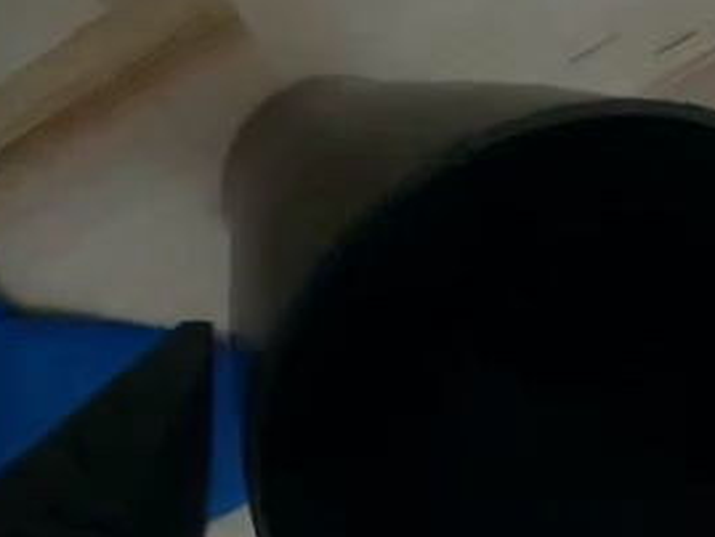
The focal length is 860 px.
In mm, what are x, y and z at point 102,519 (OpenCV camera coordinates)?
(-18, 18, 59)

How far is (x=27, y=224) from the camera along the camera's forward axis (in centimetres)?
20.7

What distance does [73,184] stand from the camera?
206 millimetres

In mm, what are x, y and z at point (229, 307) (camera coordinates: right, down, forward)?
(-34, 10, 227)

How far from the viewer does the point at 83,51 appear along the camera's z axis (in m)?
0.197

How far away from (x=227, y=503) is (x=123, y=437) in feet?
0.554

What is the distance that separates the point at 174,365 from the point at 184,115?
0.428 feet

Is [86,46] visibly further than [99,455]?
Yes

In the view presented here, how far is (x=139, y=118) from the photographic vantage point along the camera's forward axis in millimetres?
205

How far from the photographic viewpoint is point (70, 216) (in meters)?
0.209

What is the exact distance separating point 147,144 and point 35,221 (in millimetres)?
34

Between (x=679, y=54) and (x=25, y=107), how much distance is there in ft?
0.552

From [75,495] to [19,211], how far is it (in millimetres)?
160

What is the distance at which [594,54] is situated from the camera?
23.0cm

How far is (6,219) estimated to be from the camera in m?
0.205

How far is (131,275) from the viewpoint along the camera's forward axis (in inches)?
8.56

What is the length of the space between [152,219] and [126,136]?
2.2 centimetres

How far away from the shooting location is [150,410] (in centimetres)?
7.7

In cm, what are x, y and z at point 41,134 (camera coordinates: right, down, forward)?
(-7.7, -3.3, 20.0)

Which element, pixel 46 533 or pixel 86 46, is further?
pixel 86 46
